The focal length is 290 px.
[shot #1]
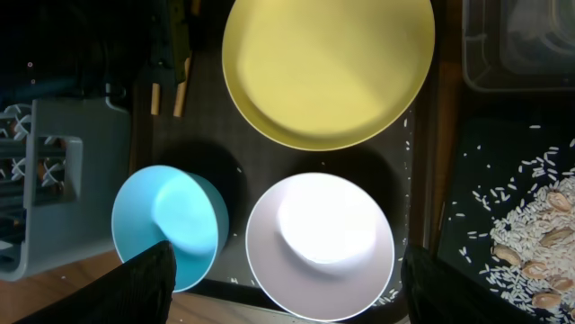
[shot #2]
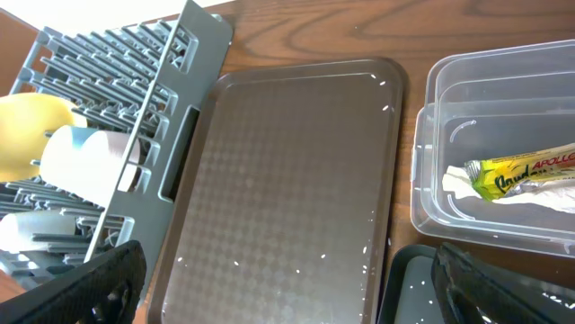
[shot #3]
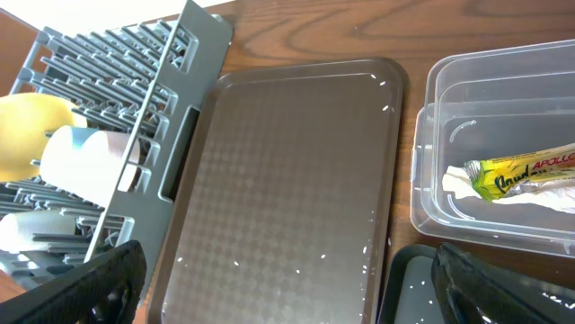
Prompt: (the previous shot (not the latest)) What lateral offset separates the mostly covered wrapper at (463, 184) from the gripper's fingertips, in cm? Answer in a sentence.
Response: The lateral shift required before the jaws line up with the mostly covered wrapper at (463, 184) is 16.1 centimetres right.

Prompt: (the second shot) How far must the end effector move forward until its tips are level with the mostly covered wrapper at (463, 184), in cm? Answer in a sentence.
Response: The along-axis distance from the fingertips to the mostly covered wrapper at (463, 184) works out to 16.0 centimetres.

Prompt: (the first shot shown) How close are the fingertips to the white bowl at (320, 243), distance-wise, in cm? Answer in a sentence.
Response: The gap from the gripper tips to the white bowl at (320, 243) is around 18.6 centimetres.

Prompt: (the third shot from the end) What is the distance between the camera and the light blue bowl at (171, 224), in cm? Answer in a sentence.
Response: By my estimate, the light blue bowl at (171, 224) is 32.0 centimetres from the camera.

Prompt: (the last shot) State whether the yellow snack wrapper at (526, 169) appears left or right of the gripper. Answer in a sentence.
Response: To line up with the yellow snack wrapper at (526, 169), the gripper must shift right.

